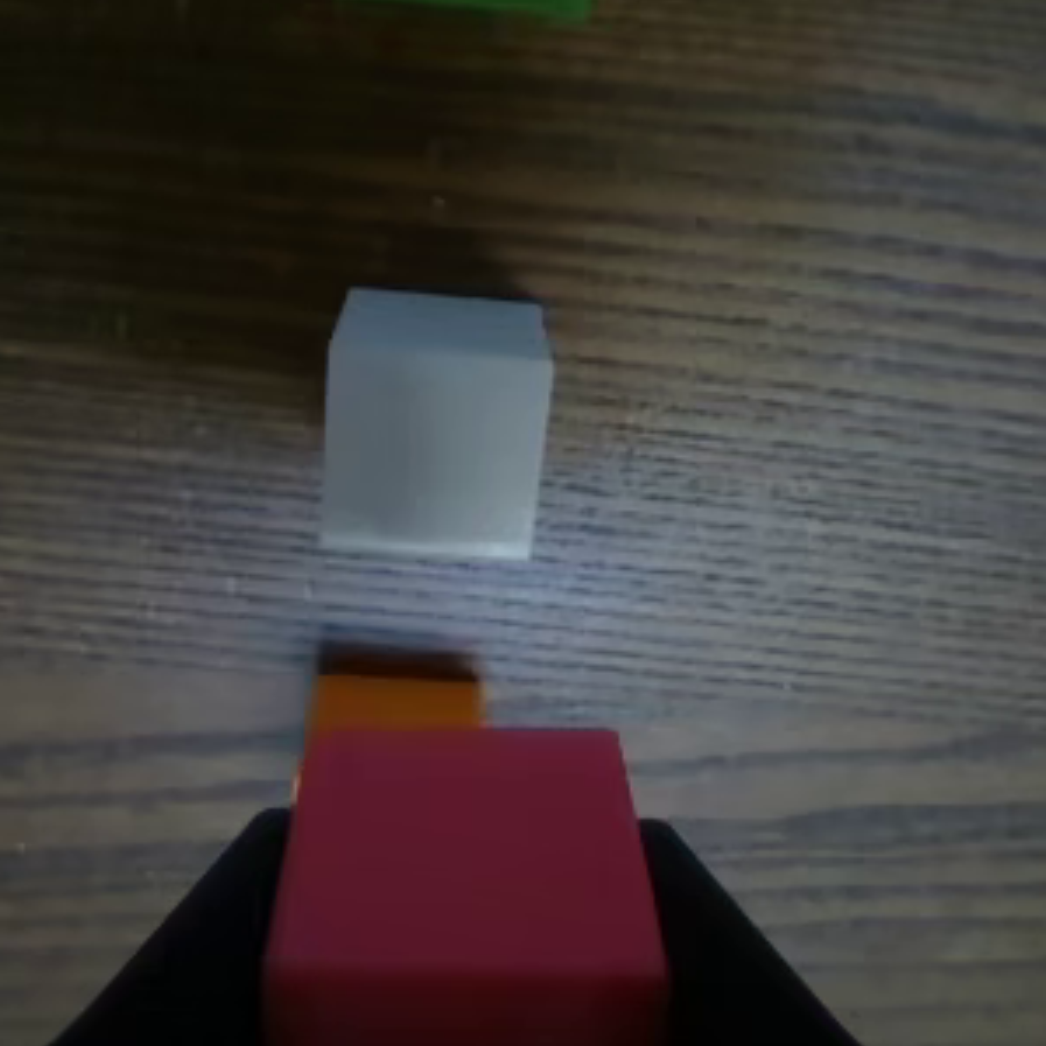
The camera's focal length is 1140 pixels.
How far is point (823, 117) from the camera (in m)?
0.15
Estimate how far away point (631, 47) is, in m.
0.14
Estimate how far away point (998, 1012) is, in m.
0.20
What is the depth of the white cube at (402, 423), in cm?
13.1
